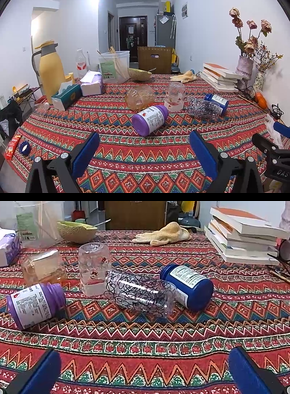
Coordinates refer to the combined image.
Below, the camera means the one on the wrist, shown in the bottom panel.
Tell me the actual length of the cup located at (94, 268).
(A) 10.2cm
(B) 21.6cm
(A) 10.2cm

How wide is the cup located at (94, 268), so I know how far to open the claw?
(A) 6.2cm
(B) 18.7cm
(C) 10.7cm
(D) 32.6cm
(A) 6.2cm

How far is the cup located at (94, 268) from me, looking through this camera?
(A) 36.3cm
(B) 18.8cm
(A) 36.3cm

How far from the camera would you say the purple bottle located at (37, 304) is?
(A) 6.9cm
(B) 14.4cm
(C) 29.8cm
(C) 29.8cm

